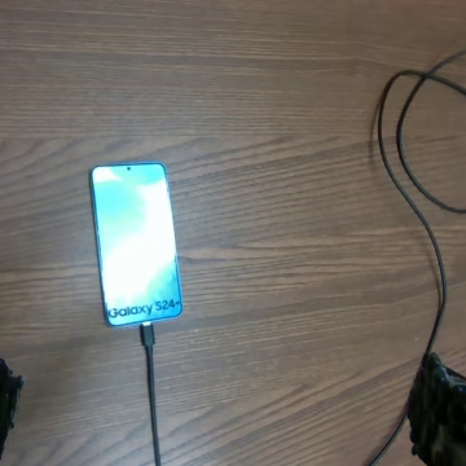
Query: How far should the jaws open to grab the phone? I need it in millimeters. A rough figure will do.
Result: roughly 75 millimetres
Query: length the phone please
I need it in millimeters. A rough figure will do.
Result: roughly 156 millimetres
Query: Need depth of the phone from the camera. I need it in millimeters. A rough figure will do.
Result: roughly 415 millimetres
